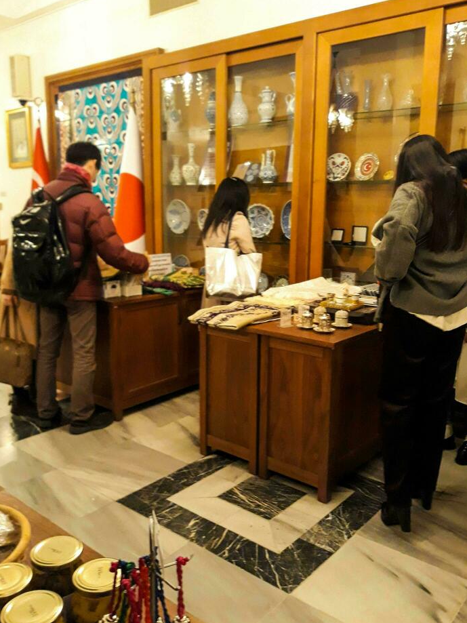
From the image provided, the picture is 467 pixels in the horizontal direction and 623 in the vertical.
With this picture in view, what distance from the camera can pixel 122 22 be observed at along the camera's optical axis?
444 centimetres

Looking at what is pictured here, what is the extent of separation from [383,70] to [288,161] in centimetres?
79

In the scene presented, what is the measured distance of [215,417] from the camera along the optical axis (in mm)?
2709

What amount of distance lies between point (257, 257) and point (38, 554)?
1982 millimetres

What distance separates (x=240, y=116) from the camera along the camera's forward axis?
370cm

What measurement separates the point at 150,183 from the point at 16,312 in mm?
1548

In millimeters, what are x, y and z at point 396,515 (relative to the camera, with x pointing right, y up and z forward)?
(633, -793, 2145)

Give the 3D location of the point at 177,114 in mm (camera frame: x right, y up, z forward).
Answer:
(-420, 1468, 4083)

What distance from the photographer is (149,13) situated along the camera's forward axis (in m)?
4.23

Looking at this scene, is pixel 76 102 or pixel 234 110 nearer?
pixel 234 110

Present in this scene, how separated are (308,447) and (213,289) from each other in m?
0.98

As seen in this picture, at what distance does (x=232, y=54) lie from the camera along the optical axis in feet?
11.8

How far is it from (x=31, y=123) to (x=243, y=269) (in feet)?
12.8

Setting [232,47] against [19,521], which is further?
[232,47]

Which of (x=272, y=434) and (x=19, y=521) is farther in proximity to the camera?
(x=272, y=434)

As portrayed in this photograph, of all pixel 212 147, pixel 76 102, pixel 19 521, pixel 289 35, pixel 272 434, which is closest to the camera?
pixel 19 521

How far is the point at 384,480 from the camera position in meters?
2.20

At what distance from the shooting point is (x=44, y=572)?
3.56ft

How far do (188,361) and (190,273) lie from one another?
0.62 meters

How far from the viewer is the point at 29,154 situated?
5.78m

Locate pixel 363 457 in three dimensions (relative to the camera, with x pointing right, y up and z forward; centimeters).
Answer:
(62, -69, 261)

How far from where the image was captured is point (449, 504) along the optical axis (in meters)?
2.35

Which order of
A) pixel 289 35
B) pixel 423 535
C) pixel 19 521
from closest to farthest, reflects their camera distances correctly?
pixel 19 521, pixel 423 535, pixel 289 35
